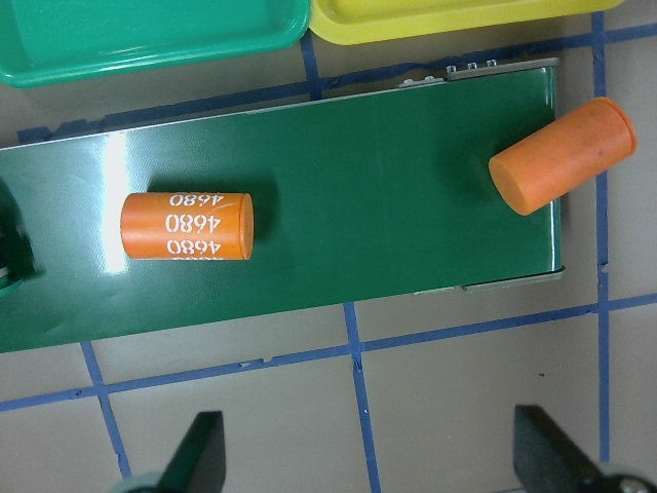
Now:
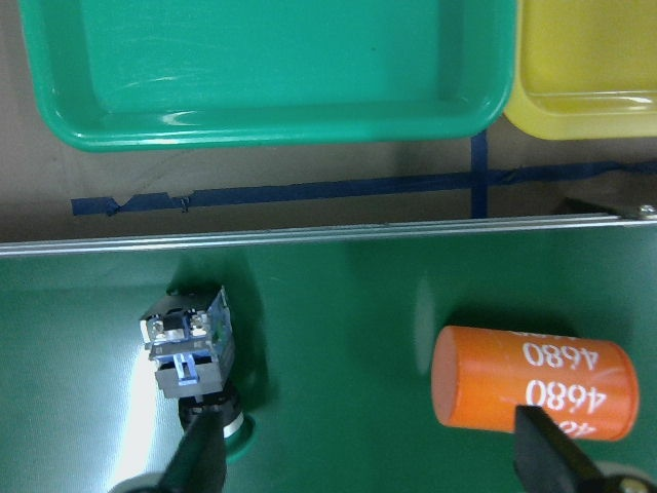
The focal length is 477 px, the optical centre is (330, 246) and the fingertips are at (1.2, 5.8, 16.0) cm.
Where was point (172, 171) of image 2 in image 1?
[87, 102]
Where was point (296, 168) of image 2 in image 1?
[176, 91]
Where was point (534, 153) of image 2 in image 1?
[351, 62]
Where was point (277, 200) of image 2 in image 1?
[167, 116]
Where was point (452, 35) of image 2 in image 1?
out of view
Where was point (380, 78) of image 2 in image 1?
[224, 16]
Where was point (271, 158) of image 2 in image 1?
[156, 83]
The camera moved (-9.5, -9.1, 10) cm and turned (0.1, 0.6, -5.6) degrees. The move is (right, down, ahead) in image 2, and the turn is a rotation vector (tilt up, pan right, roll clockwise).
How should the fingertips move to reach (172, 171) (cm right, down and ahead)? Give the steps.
Match in image 1: (87, 102)
Lens distortion: small
Corrected for the turn = (87, 102) rotated by (-0.1, -0.6, 5.6) degrees = (96, 79)
Shift in y = 79 − 171 = -92 px
Pixels from centre = 79 − 246 = -167 px
Depth = (focal length × move down − pixels from centre × move ahead) / shift = (477 × (-9.1) − (-167) × 10) / (-92) = (-4340.7 − (-1670)) / (-92) = -2670.7 / (-92) = 29.0 cm
Right of the camera = (x − centre x) × depth / focal length = (172 − 330) × 29.0 / 477 = -9.6 cm
Down from the camera = (y − centre y) × depth / focal length = (171 − 246) × 29.0 / 477 = -4.6 cm
From the fingertips = (right, down, depth) − fingertips = (-9.6, -4.6, 29.0) − (1.2, 5.8, 16.0) = (-10.8, -10.4, 13.0) cm
If I closed now, would that point be between the fingertips? no
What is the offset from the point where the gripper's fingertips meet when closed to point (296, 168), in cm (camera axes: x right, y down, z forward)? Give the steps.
Match in image 1: (176, 91)
Lens distortion: small
Corrected for the turn = (176, 91) rotated by (-0.1, -0.6, 5.6) degrees = (186, 77)
Shift in x = 186 − 296 = -110 px
Pixels from centre = 186 − 330 = -144 px
Depth = (focal length × move right − pixels from centre × move ahead) / shift = (477 × (-9.5) − (-144) × 10) / (-110) = (-4531.5 − (-1440)) / (-110) = -3091.5 / (-110) = 28.1 cm
Right of the camera = (x − centre x) × depth / focal length = (296 − 330) × 28.1 / 477 = -2.0 cm
Down from the camera = (y − centre y) × depth / focal length = (168 − 246) × 28.1 / 477 = -4.6 cm
From the fingertips = (right, down, depth) − fingertips = (-2.0, -4.6, 28.1) − (1.2, 5.8, 16.0) = (-3.2, -10.4, 12.1) cm
If I closed now, would that point be between the fingertips? no
